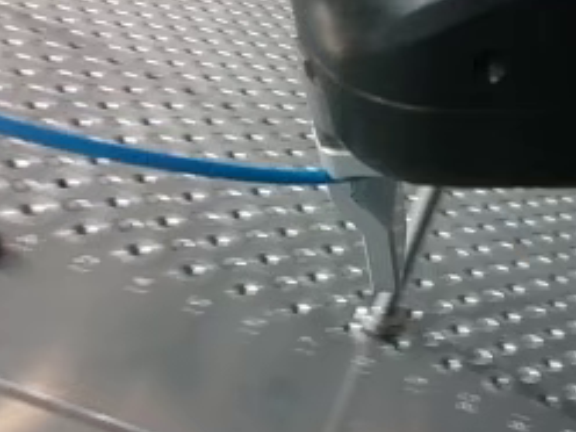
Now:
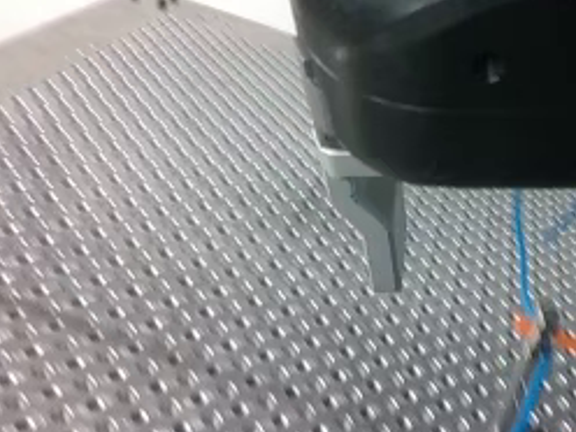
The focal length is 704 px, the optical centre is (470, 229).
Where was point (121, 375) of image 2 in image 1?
[94, 78]
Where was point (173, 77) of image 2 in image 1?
out of view
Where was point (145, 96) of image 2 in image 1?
out of view
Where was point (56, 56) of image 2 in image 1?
out of view
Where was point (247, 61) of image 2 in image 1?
out of view
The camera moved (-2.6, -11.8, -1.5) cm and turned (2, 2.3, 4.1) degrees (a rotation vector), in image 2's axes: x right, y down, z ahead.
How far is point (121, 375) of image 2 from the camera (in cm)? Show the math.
Match in image 1: (94, 78)
Lens distortion: small
Without the rotation = (94, 78) rotated by (-2, -2.3, -4.1) degrees = (50, 129)
Shift in y = 129 - 375 = -246 px
Pixels from centre = 129 - 229 = -100 px
Depth = (focal length * move down - pixels from centre * move ahead) / shift = (704 * (-11.8) - (-100) * (-1.5)) / (-246) = (-8307.2 - 150) / (-246) = -8457.2 / (-246) = 34.4 cm
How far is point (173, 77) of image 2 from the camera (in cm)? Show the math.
Match in image 1: out of view, so can't triangulate
Estimated depth: about 63.1 cm
